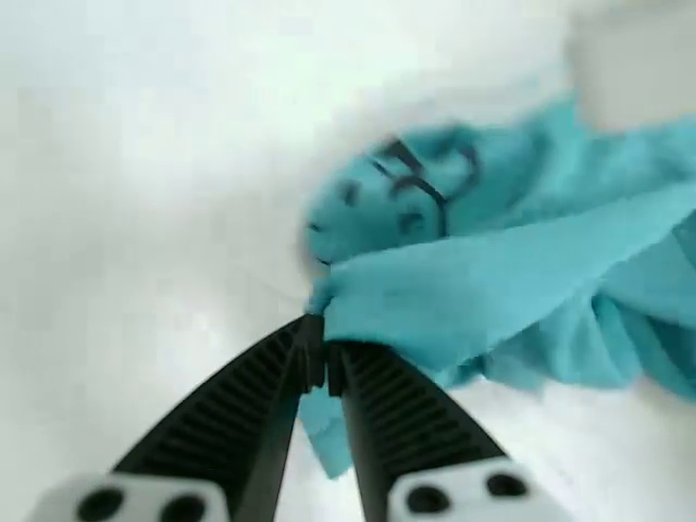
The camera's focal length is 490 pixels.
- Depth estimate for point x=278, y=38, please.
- Approximately 20.8 cm
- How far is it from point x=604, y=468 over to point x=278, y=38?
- Approximately 23.6 cm
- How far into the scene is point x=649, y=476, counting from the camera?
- Approximately 21.8 cm
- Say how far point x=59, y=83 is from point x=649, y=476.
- Approximately 32.0 cm
